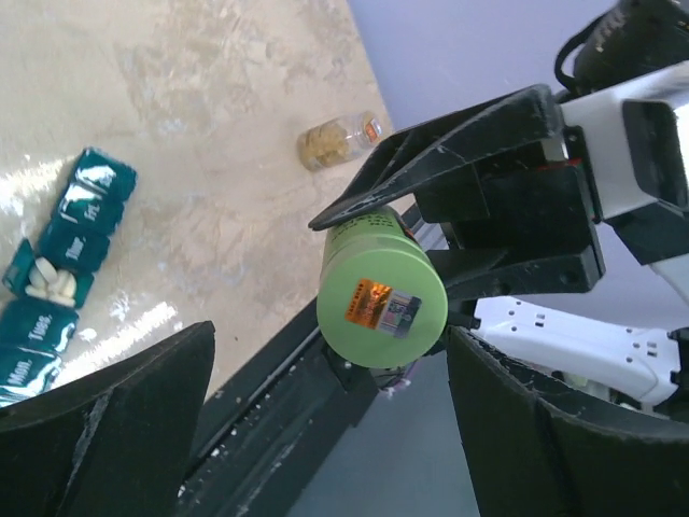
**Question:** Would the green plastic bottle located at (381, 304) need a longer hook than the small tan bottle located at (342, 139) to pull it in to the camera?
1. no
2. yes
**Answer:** 1. no

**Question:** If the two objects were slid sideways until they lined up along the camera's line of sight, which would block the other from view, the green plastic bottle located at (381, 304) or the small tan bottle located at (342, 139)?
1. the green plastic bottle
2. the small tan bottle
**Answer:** 1. the green plastic bottle

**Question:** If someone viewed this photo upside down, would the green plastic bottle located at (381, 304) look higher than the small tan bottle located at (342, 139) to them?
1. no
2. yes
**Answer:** 2. yes

